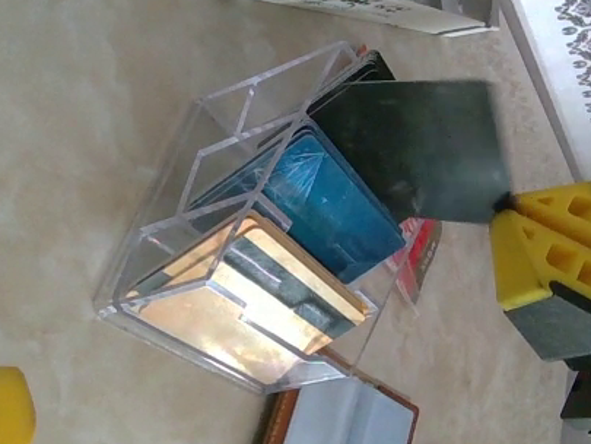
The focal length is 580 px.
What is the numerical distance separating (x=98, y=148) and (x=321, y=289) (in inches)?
3.93

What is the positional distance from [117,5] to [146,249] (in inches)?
3.48

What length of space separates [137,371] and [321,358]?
8.1cm

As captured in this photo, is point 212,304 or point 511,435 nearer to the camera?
point 212,304

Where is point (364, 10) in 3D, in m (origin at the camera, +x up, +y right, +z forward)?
(0.117, 0.038, 0.310)

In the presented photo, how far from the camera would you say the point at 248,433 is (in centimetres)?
27.0

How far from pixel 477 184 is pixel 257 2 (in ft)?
0.431

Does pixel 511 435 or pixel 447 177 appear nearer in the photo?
pixel 447 177

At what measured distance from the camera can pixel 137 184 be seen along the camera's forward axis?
216 millimetres

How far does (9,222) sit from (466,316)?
1.288 ft

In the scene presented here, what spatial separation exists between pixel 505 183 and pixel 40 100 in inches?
6.72

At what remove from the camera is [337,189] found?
8.72 inches

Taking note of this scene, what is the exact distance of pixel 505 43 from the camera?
554 millimetres

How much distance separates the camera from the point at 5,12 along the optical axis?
0.570 feet

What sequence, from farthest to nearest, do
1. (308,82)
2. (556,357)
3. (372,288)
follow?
(372,288) → (308,82) → (556,357)

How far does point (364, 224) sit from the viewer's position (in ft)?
0.786

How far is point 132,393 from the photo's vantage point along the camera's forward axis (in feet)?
0.714

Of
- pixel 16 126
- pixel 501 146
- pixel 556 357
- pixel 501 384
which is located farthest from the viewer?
pixel 501 384

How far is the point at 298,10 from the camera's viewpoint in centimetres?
28.8

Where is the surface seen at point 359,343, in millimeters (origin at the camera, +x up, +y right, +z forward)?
(-73, 39, 347)

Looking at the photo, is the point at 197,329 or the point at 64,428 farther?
the point at 197,329

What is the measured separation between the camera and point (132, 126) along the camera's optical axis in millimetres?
212

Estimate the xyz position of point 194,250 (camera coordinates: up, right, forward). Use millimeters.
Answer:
(-9, -33, 194)
